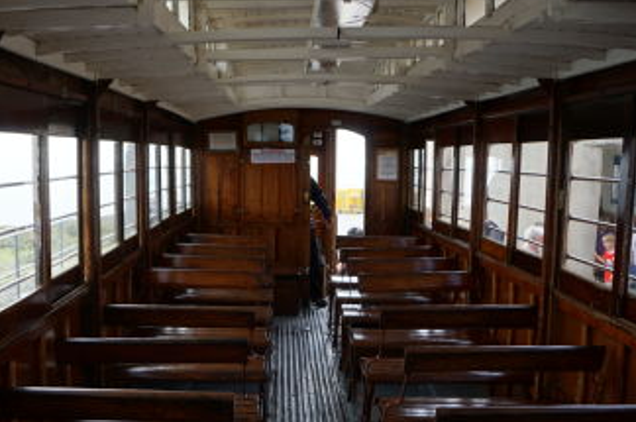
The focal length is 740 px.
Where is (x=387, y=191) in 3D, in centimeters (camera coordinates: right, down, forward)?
(125, -34, 1389)

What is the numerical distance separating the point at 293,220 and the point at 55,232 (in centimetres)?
714

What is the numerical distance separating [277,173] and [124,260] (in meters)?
5.34

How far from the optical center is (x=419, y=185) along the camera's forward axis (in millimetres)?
13098

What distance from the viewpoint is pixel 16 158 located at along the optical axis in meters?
5.01

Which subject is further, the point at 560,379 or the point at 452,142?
the point at 452,142

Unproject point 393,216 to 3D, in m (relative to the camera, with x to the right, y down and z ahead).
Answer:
(1.37, 0.12, 14.01)

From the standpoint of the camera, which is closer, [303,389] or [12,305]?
[12,305]

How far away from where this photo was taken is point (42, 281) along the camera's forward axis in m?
5.42

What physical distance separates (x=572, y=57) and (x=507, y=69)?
75 centimetres

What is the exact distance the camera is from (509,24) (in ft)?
16.0

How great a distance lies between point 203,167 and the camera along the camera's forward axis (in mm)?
13336

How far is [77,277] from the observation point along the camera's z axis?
6.32m

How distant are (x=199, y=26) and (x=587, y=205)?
13.8ft

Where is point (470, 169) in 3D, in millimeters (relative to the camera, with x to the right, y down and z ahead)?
(1973, -525, 10092)

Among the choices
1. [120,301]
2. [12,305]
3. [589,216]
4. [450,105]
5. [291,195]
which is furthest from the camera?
[291,195]

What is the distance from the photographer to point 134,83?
7.30 metres

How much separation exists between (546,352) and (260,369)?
2.11 m

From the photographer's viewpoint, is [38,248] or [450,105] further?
[450,105]

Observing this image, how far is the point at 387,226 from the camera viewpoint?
14036 millimetres

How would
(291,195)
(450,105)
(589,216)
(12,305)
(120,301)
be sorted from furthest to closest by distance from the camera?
1. (291,195)
2. (450,105)
3. (120,301)
4. (589,216)
5. (12,305)

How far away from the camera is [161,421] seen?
13.3 ft

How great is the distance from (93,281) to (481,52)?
373 cm
